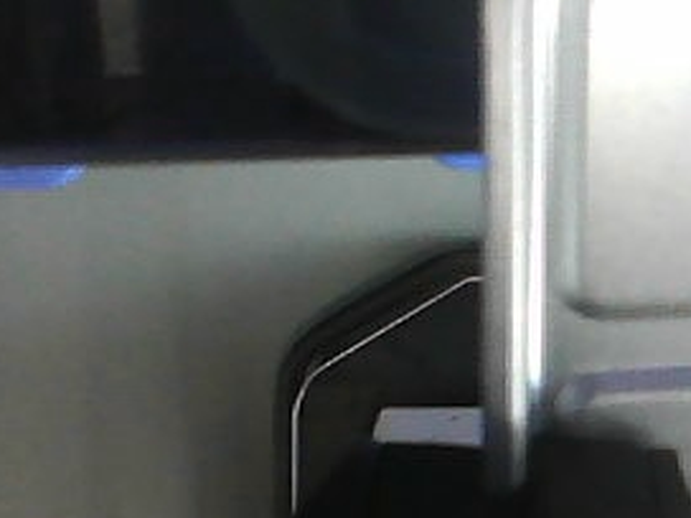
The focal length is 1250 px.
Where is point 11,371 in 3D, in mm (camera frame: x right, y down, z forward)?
(-249, 85, 979)

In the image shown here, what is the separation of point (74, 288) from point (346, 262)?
7.96 inches

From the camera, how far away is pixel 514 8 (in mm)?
112

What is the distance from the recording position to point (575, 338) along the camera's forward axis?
0.121 metres

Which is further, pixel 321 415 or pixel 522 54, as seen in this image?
pixel 321 415

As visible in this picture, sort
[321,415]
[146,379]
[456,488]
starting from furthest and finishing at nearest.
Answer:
[146,379], [321,415], [456,488]

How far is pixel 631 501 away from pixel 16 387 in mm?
924

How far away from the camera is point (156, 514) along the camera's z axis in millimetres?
1035

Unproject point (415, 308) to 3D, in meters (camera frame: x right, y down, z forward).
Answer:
(0.044, 0.032, 0.794)

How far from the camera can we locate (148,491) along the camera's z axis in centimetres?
102.8

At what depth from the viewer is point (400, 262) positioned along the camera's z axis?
0.912 m

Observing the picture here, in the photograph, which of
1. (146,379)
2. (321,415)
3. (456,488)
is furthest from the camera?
(146,379)

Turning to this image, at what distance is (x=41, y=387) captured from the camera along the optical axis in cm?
98.7

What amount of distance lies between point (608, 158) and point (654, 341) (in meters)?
0.019

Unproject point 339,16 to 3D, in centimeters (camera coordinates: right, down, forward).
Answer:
(-0.1, -3.9, 20.4)

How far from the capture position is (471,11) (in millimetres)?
214

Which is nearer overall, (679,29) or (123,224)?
(679,29)

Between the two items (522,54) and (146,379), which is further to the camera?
(146,379)

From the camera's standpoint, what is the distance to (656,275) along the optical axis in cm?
12.0

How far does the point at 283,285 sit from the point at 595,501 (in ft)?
2.766

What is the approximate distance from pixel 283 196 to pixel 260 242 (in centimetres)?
4.0

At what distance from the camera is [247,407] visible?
3.212 ft
